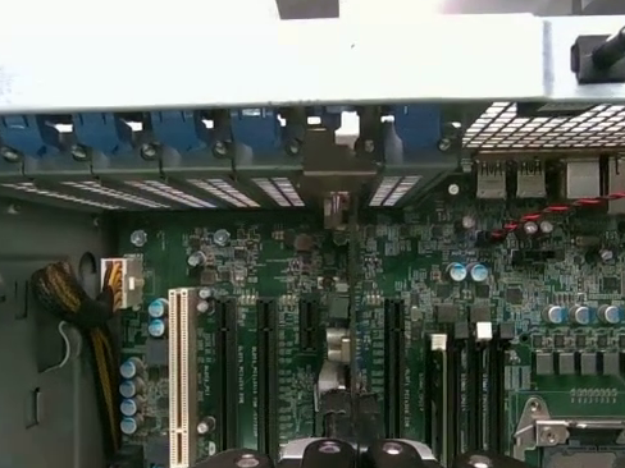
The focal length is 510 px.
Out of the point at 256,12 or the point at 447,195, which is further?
the point at 256,12

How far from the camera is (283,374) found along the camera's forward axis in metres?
0.244

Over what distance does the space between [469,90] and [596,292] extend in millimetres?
186

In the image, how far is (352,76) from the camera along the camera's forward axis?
0.322ft

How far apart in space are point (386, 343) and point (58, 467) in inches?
6.02

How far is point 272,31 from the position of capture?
0.099m

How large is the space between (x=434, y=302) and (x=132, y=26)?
0.695 ft

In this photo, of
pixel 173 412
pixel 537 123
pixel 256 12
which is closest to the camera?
pixel 537 123

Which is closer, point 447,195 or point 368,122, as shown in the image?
point 368,122

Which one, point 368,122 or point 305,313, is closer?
point 368,122

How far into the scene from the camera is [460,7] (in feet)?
0.866

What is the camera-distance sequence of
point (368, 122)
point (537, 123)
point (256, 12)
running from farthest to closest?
point (256, 12) → point (537, 123) → point (368, 122)

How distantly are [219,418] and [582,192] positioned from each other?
19.6 cm

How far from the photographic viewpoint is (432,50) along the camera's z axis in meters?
0.097

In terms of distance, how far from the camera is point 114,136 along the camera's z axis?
0.131 m

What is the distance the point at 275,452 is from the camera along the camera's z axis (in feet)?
0.792

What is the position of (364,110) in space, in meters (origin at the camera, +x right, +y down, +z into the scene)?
(0.014, -0.034, 0.139)

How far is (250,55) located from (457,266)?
165 mm

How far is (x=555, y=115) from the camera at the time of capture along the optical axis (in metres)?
0.119

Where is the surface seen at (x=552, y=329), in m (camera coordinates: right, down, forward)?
(0.115, 0.046, 0.238)

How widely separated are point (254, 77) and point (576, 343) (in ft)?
0.693

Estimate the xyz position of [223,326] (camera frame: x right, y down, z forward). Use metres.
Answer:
(-0.043, 0.045, 0.243)

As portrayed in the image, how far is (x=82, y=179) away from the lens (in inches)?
6.08
